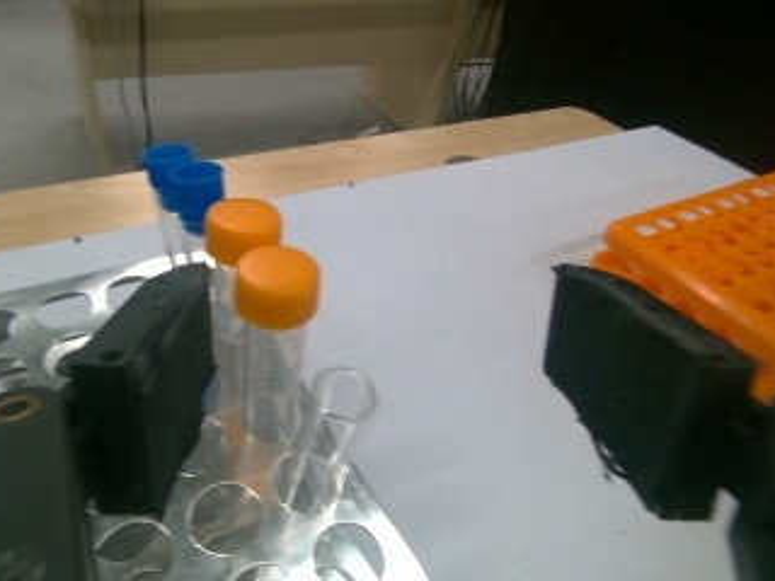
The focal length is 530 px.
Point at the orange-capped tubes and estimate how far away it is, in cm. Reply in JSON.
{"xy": [267, 315], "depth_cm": 12.3}
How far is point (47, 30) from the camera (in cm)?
259.4
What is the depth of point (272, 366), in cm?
13.9
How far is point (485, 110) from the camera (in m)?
1.511
